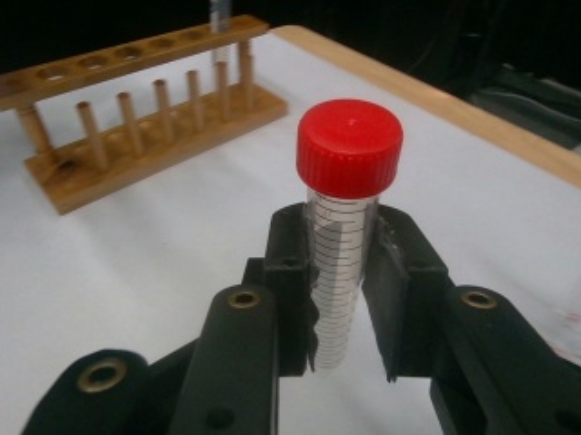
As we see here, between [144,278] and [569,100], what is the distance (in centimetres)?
219.0

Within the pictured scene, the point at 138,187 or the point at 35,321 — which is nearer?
the point at 35,321

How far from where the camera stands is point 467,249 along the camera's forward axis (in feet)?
0.977

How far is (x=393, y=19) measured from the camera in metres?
1.449

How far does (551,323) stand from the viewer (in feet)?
0.834

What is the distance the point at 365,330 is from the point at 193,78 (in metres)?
0.242

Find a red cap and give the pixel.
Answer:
[349, 156]

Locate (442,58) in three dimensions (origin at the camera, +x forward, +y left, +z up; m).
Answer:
(1.500, -0.583, 0.611)

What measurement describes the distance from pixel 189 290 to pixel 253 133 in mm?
193

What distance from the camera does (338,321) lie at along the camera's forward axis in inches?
4.01

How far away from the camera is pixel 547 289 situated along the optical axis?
0.898 ft

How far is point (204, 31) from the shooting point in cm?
36.0

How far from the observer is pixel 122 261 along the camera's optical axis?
10.93 inches

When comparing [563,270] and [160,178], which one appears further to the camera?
[160,178]

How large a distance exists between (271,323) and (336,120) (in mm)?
34

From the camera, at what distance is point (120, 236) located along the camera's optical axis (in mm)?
294

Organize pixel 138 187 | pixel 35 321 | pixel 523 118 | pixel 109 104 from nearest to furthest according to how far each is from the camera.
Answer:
pixel 35 321 < pixel 138 187 < pixel 109 104 < pixel 523 118

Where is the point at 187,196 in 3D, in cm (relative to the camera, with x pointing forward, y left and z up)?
(32.8, 8.4, 1.7)

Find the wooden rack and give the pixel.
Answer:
(140, 116)
